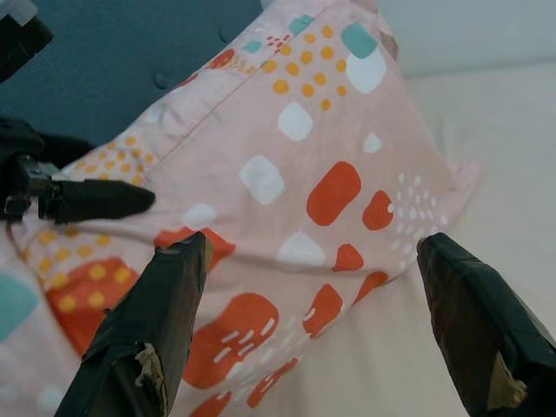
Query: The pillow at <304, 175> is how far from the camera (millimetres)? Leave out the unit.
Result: 341
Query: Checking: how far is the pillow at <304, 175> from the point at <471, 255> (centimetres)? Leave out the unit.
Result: 25.7
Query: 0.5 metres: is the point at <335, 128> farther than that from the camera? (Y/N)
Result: N
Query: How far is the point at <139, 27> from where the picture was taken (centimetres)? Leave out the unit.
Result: 50.5
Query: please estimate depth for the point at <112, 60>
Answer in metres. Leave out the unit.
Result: 0.469
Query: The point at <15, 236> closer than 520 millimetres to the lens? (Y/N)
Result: Y
